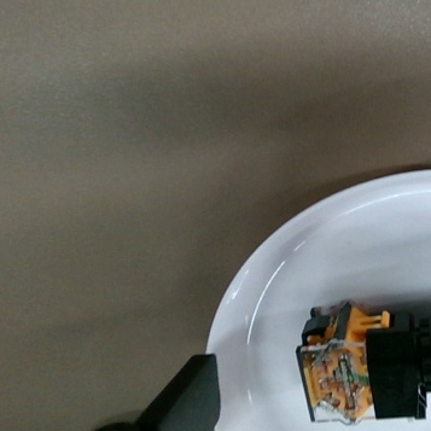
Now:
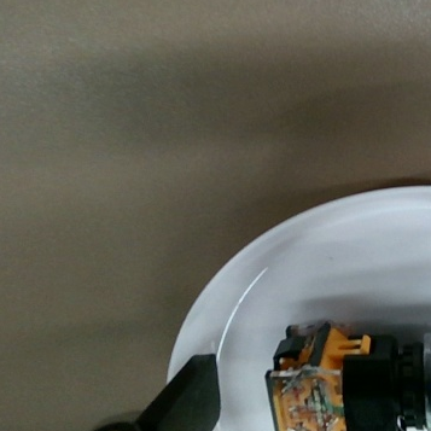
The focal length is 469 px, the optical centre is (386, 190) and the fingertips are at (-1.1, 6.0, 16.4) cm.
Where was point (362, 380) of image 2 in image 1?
[384, 352]
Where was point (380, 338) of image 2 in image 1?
[398, 313]
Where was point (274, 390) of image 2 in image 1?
[304, 364]
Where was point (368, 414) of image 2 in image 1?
[392, 382]
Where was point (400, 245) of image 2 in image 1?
[413, 226]
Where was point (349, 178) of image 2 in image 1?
[363, 166]
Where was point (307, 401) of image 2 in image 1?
[335, 372]
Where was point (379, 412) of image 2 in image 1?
[401, 379]
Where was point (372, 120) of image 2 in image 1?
[381, 112]
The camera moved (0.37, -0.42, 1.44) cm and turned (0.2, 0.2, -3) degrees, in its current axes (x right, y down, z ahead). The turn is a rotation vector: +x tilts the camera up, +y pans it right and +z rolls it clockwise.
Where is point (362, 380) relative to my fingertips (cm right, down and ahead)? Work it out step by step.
Same point in image 1: (384, 352)
Lens distortion: small
Without the rotation = (384, 352) rotated by (-0.2, -0.2, 3) degrees = (374, 353)
Disparity in y = 353 - 380 = -27 px
Pixels from centre = 353 - 190 = 163 px
Depth = (focal length * move down - pixels from centre * move ahead) / disparity = (469 * (-0.42) - 163 * 1.44) / (-27) = (-196.98 - 234.72) / (-27) = -431.7 / (-27) = 16.0 cm
Right of the camera = (x - centre x) * depth / focal length = (362 - 386) * 16.0 / 469 = -0.8 cm
Down from the camera = (y - centre y) * depth / focal length = (380 - 190) * 16.0 / 469 = 6.5 cm
From the fingertips = (right, down, depth) - fingertips = (-0.8, 6.5, 16.0) - (-1.1, 6.0, 16.4) = (0.3, 0.5, -0.4) cm
Between the fingers? yes
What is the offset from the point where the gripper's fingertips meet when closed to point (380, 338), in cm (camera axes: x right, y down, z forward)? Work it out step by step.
Same point in image 1: (398, 313)
Lens distortion: small
Without the rotation = (398, 313) rotated by (-0.2, -0.2, 3) degrees = (390, 315)
Disparity in y = 315 - 338 = -23 px
Pixels from centre = 315 - 190 = 125 px
Depth = (focal length * move down - pixels from centre * move ahead) / disparity = (469 * (-0.42) - 125 * 1.44) / (-23) = (-196.98 - 180) / (-23) = -376.98 / (-23) = 16.4 cm
Right of the camera = (x - centre x) * depth / focal length = (380 - 386) * 16.4 / 469 = -0.2 cm
Down from the camera = (y - centre y) * depth / focal length = (338 - 190) * 16.4 / 469 = 5.2 cm
From the fingertips = (right, down, depth) - fingertips = (-0.2, 5.2, 16.4) - (-1.1, 6.0, 16.4) = (0.9, -0.8, 0.0) cm
Between the fingers? yes
